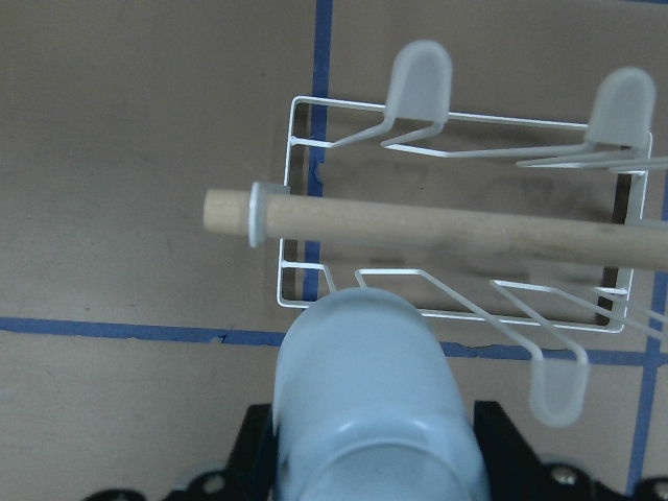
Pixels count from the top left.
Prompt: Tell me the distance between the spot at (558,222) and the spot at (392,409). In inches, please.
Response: Approx. 3.0 inches

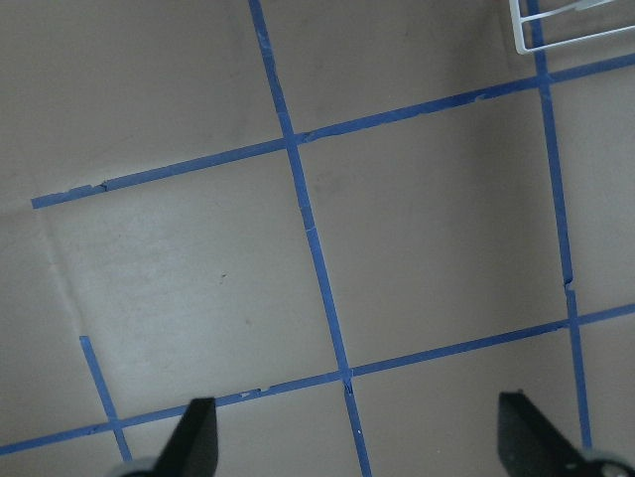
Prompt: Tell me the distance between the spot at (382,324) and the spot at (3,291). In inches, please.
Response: Approx. 14.7 inches

